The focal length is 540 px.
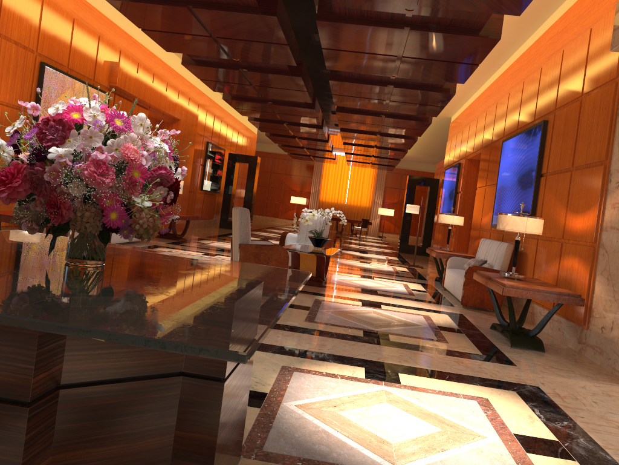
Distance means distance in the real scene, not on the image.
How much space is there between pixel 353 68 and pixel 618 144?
4.25 metres

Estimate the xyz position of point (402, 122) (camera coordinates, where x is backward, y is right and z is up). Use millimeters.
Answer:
(-12352, 2154, 2036)

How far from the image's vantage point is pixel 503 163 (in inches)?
342

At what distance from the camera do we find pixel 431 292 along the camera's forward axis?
8.33 meters

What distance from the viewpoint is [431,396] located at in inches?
132

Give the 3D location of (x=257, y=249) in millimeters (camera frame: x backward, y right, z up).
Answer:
(-5864, -566, -423)

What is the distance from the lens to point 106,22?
9116mm

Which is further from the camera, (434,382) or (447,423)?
(434,382)

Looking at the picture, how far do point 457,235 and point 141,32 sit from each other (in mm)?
8029

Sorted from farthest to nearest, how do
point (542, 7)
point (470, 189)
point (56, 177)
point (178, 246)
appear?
1. point (470, 189)
2. point (178, 246)
3. point (542, 7)
4. point (56, 177)

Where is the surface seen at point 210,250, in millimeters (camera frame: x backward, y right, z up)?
(-10283, -1897, -754)

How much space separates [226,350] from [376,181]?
91.1 feet

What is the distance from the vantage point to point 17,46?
273 inches

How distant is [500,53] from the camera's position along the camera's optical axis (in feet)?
30.9

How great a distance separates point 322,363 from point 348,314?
195 centimetres

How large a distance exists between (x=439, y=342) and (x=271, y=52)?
504 cm

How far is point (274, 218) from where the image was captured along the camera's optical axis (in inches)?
1152

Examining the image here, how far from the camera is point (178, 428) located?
1.71m

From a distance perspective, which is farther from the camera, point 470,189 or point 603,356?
point 470,189

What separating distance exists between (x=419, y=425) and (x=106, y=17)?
866cm

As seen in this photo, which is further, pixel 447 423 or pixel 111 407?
pixel 447 423

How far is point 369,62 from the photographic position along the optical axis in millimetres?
7853

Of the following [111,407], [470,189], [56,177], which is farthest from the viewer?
[470,189]
